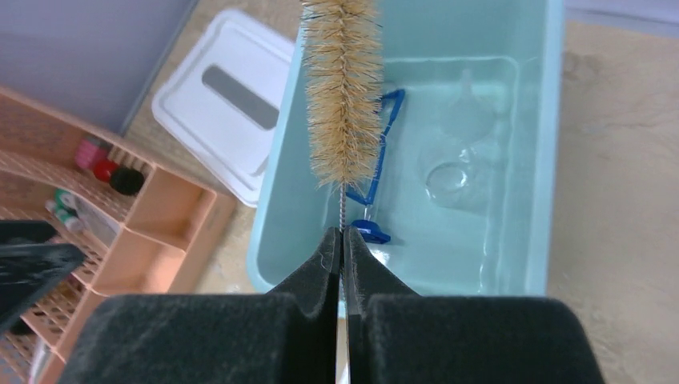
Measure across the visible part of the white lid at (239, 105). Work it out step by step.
Physical span ~ 20.9 cm
Edges: (198, 158), (289, 42)
Apparent span = sqrt((289 - 198)**2 + (158 - 42)**2) = 147 px
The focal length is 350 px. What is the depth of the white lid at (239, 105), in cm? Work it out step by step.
Distance = focal length * physical span / apparent span = 350 * 20.9 / 147 = 49.8 cm
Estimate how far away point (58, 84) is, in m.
0.523
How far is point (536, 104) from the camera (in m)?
0.248
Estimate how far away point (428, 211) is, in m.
0.383
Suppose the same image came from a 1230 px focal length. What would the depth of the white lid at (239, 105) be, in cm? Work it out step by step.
Distance = focal length * physical span / apparent span = 1230 * 20.9 / 147 = 174.9 cm
